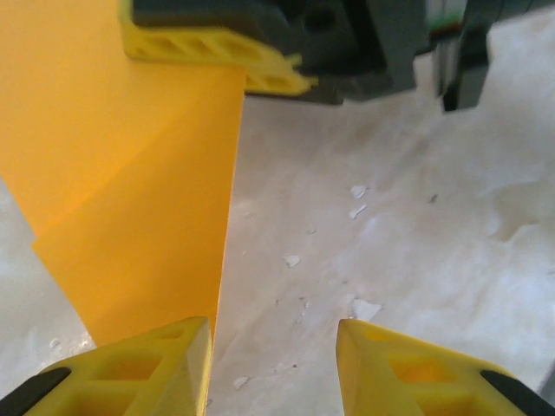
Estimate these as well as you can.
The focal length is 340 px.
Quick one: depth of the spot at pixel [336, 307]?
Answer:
0.156 m
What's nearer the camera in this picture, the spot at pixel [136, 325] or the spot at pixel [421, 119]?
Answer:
The spot at pixel [136, 325]
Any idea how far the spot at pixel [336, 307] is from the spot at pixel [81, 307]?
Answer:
0.107 m
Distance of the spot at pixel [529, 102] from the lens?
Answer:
0.205 m
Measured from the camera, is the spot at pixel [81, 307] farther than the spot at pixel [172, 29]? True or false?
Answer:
True
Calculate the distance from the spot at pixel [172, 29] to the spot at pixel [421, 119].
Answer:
0.149 m
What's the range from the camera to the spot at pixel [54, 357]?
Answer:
0.125 m
